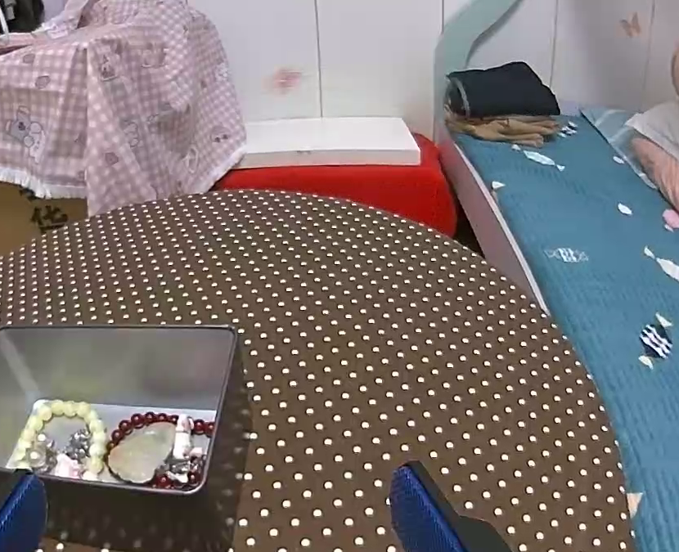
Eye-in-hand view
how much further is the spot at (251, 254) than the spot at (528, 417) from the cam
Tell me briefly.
The gap is 134 millimetres.
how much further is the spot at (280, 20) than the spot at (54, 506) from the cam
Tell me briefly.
The gap is 1296 millimetres.
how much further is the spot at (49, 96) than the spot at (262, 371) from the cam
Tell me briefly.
The gap is 506 millimetres.
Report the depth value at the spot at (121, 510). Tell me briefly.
Estimated at 177 millimetres.
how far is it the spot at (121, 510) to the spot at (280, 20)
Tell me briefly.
About 1593 millimetres, straight-line.
